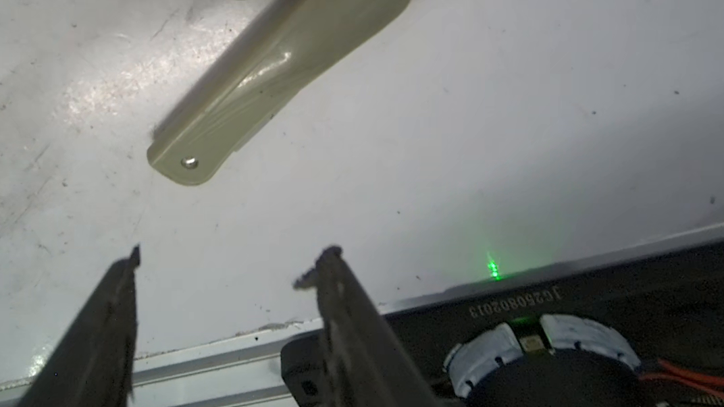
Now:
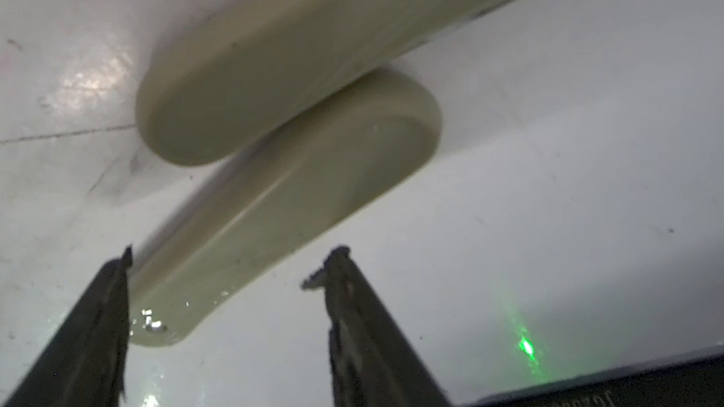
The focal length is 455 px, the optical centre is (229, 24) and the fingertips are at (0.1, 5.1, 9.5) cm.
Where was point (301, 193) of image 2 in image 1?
[313, 31]
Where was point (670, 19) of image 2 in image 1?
out of view
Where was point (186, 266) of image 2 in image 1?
[220, 99]
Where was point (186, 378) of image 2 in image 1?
[203, 240]
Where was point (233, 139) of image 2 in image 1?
out of view
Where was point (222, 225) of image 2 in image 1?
[250, 61]
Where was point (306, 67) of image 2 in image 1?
out of view
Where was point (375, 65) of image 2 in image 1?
out of view
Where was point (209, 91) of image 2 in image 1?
out of view
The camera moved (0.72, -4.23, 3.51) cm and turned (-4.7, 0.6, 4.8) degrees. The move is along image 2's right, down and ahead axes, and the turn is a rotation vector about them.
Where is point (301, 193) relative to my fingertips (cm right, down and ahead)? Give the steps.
Same point in image 1: (313, 31)
Lens distortion: small
With the camera's turn undone = (313, 31) rotated by (4.7, -0.6, -4.8) degrees = (307, -13)
Disparity in y = -13 - 193 = -206 px
Pixels from centre = -13 - 24 = -37 px
Depth = (focal length × move down - pixels from centre × move ahead) / disparity = (455 × (-4.23) - (-37) × 3.51) / (-206) = (-1924.65 - (-129.87)) / (-206) = -1794.78 / (-206) = 8.7 cm
Right of the camera ≈ 1.4 cm
Down from the camera ≈ 3.0 cm
Offset = (right, down, depth) - fingertips = (1.4, 3.0, 8.7) - (0.1, 5.1, 9.5) = (1.3, -2.1, -0.8) cm
Between the fingers? no
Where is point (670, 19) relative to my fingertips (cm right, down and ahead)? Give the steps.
Same point in image 1: out of view, so can't triangulate
Depth ≈ 8.2 cm
Right of the camera = (x - centre x) × depth / focal length = (670 - 229) × 8.2 / 455 = 7.9 cm
Down from the camera = (y - centre y) × depth / focal length = (19 - 24) × 8.2 / 455 = -0.1 cm
Offset = (right, down, depth) - fingertips = (7.9, -0.1, 8.2) - (0.1, 5.1, 9.5) = (7.8, -5.2, -1.3) cm
Between the fingers? no
